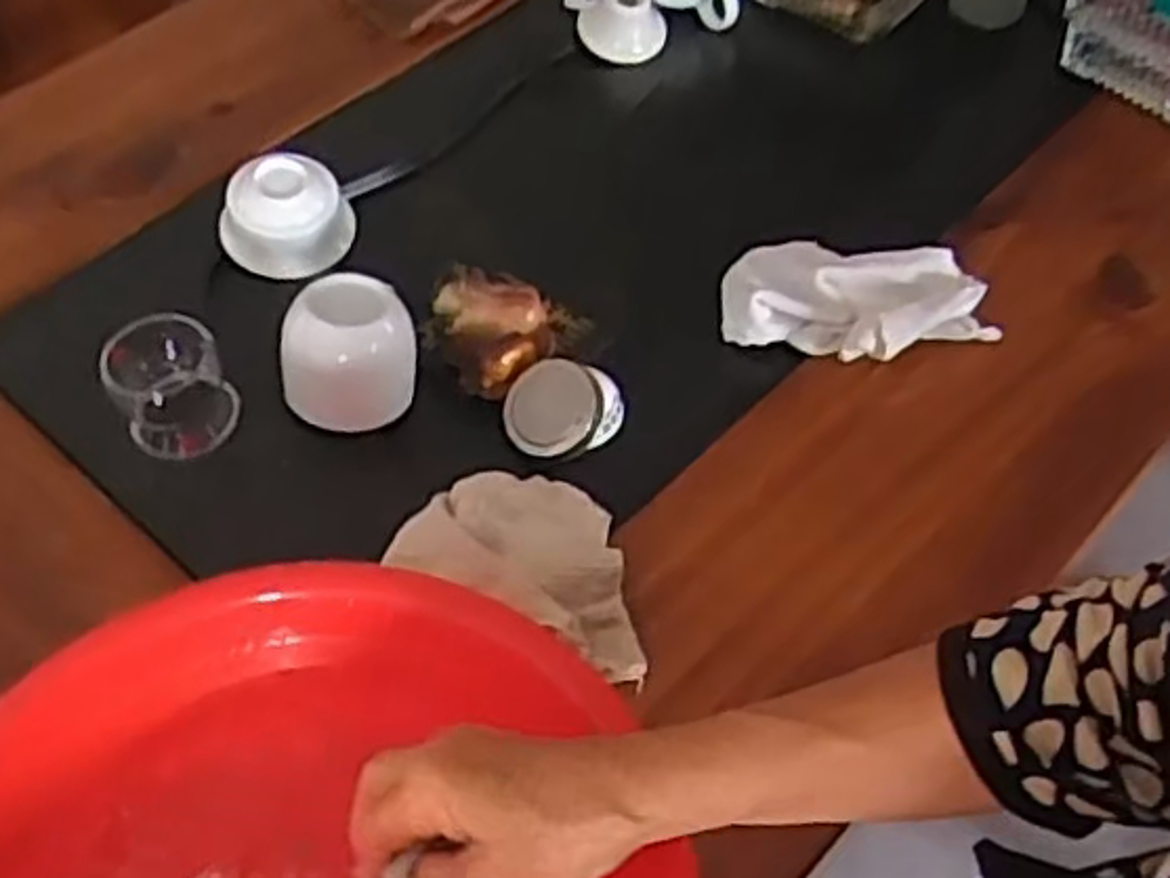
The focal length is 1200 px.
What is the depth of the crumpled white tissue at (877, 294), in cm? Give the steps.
Endpoints: (720, 320), (1000, 331)
Real size ~ 16.8 cm
Apparent size = sqrt((1000 - 720)**2 + (331 - 320)**2) = 280 px
Depth = focal length * real size / apparent size = 1200 * 16.8 / 280 = 72.0 cm
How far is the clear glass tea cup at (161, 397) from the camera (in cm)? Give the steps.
Endpoints: (136, 319), (205, 457)
Real size ~ 8.7 cm
Apparent size = sqrt((205 - 136)**2 + (457 - 319)**2) = 154 px
Depth = focal length * real size / apparent size = 1200 * 8.7 / 154 = 67.8 cm
